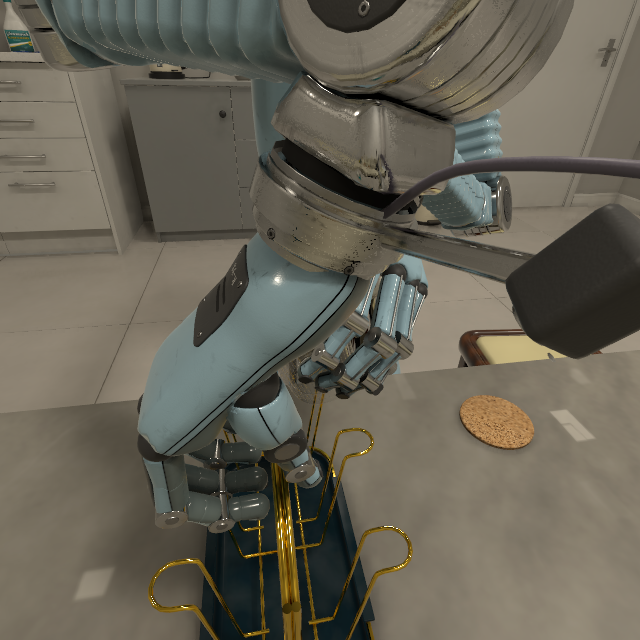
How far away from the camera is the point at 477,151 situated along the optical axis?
611mm

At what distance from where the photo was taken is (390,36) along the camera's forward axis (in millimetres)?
91

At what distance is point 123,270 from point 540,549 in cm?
204.7

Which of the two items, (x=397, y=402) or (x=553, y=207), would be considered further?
(x=553, y=207)

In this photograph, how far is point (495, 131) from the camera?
24.11 inches

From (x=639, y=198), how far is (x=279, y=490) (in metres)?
3.77

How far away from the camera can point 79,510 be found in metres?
0.44

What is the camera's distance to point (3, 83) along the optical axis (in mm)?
1625

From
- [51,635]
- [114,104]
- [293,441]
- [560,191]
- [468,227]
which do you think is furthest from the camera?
[560,191]

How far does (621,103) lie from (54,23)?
11.964 feet

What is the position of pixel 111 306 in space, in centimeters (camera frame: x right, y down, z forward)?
(-89.7, -5.8, 167.7)

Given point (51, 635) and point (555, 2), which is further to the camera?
point (51, 635)

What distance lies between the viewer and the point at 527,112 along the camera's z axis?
265.7 cm

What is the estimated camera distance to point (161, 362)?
187mm

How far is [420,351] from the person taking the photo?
1450 millimetres

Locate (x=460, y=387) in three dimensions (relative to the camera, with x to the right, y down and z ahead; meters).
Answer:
(0.225, 0.108, 0.623)

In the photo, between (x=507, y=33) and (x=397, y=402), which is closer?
(x=507, y=33)

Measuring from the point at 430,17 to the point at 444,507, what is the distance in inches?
18.78

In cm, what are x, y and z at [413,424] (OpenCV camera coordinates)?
(13.3, 14.9, 55.5)

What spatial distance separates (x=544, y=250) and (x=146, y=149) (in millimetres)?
2308

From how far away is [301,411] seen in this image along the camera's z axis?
57.2cm

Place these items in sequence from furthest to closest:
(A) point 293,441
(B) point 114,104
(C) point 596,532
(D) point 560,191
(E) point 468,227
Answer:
(D) point 560,191
(B) point 114,104
(E) point 468,227
(C) point 596,532
(A) point 293,441

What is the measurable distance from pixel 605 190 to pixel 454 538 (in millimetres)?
3618
